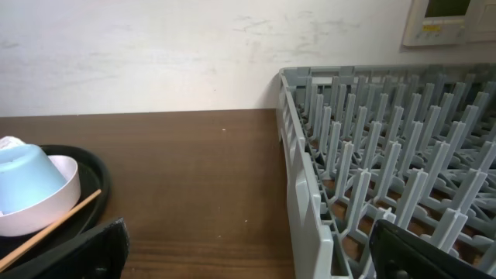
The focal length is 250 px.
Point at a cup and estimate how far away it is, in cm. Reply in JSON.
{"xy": [32, 178], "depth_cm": 30.5}
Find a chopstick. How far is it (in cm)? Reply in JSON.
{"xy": [50, 228], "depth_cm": 30.2}
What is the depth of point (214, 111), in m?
0.627
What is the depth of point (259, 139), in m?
0.498
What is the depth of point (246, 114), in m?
0.605
